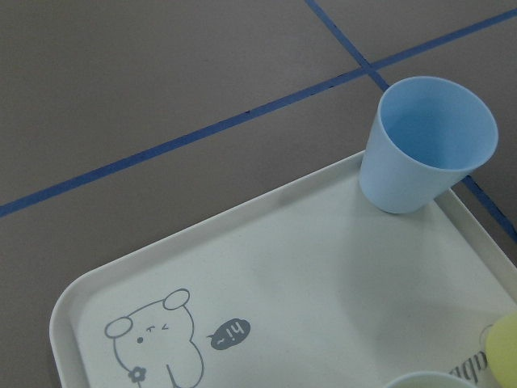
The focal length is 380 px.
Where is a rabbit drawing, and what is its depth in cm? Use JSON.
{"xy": [154, 343], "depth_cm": 24.7}
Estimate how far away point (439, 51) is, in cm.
39.1
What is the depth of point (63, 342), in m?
0.242
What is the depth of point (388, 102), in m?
0.255
